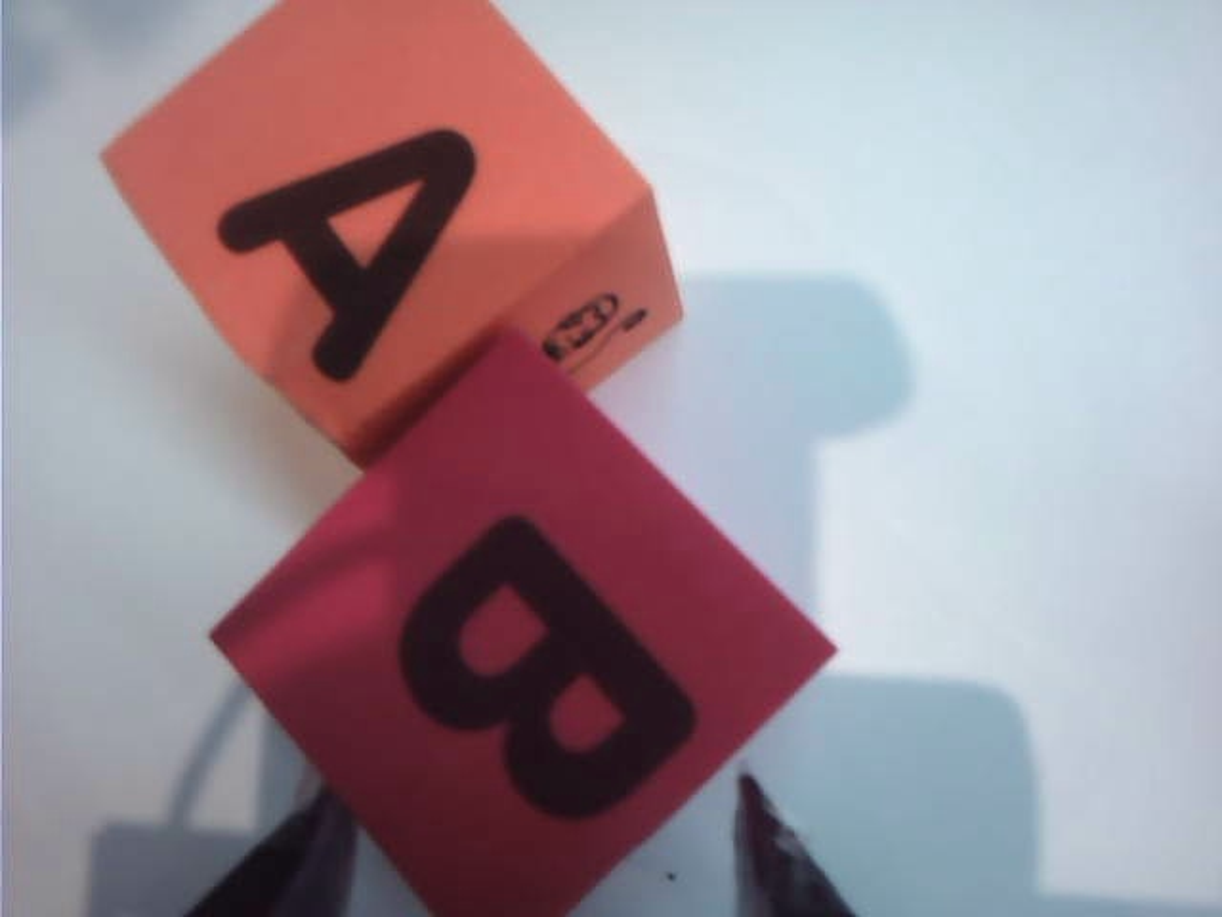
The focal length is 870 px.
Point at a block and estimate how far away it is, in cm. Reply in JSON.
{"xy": [510, 644], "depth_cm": 9.6}
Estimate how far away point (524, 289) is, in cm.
9.8
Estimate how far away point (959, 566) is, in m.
0.135
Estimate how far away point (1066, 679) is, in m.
0.131
